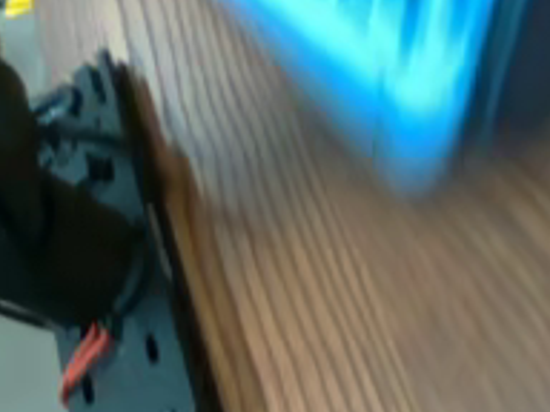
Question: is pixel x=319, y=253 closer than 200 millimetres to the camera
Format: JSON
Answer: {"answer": false}

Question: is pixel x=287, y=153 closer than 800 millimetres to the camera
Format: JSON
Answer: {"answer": true}

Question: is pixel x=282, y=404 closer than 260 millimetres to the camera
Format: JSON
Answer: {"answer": false}

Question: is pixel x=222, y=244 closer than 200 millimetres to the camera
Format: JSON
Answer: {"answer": false}

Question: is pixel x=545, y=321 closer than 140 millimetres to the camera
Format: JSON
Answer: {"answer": false}

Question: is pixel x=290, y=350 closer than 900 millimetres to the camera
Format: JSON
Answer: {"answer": true}

